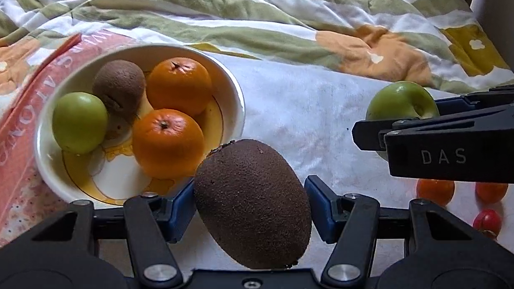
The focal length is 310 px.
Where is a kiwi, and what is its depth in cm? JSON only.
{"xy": [251, 199], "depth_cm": 11.8}
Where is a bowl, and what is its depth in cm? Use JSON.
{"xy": [107, 176], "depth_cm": 25.1}
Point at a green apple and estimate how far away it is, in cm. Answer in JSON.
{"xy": [79, 114], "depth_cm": 24.0}
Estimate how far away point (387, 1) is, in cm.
78.3
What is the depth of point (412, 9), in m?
0.758
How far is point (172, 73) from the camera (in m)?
0.268
